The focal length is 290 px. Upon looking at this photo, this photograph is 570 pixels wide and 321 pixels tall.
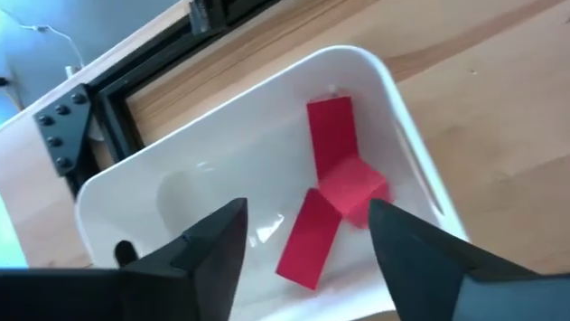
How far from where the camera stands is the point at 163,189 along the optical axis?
23.8 cm

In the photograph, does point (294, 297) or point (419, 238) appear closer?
point (419, 238)

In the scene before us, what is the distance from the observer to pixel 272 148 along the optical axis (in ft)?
0.747

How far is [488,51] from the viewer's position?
190 millimetres

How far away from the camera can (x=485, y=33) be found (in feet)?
0.624

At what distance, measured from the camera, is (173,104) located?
0.249 m

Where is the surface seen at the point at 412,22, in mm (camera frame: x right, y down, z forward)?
(88, -95, 201)

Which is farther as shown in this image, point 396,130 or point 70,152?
point 70,152

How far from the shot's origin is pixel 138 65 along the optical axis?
0.787ft

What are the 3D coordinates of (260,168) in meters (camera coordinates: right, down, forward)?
(-0.019, 0.006, 0.231)

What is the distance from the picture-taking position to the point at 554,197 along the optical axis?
7.32 inches

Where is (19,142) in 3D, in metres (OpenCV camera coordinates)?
(-0.268, -0.018, 0.294)

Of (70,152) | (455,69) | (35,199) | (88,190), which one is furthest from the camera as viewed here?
(35,199)

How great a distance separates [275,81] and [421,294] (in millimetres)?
111

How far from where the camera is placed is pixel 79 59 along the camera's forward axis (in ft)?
4.425

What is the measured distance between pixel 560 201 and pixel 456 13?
0.458ft

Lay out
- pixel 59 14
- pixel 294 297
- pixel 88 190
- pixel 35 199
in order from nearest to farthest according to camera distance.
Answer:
pixel 88 190 → pixel 294 297 → pixel 35 199 → pixel 59 14

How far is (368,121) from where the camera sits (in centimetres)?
20.9

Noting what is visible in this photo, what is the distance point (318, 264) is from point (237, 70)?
16.0 cm

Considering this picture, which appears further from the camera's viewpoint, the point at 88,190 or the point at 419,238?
the point at 88,190

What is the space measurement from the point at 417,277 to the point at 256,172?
168mm

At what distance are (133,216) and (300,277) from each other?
0.417ft

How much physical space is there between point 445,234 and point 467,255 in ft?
0.038
